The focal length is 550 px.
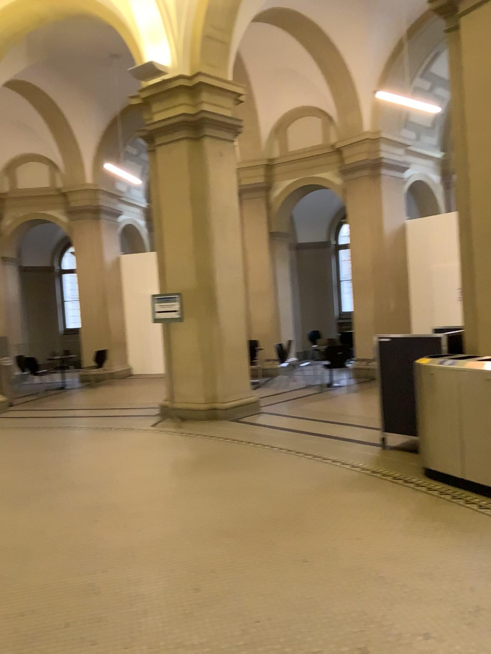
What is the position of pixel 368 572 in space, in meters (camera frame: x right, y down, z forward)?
(0.69, 1.39, 3.08)

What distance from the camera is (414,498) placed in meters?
4.14

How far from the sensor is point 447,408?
4258 mm

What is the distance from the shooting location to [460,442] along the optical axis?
424 cm

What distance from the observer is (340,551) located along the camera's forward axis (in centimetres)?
334

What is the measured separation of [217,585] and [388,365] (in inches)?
105

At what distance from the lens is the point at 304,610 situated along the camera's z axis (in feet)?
9.02

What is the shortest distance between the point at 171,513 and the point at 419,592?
1.97 meters

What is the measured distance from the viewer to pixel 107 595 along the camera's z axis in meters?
3.02

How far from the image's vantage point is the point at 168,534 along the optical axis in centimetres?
377

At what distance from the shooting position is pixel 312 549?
134 inches

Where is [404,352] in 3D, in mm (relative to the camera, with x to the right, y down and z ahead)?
(1402, 245, 4855)

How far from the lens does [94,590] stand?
3.09 m

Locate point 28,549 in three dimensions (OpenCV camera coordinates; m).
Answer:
(-1.48, 1.52, 3.69)
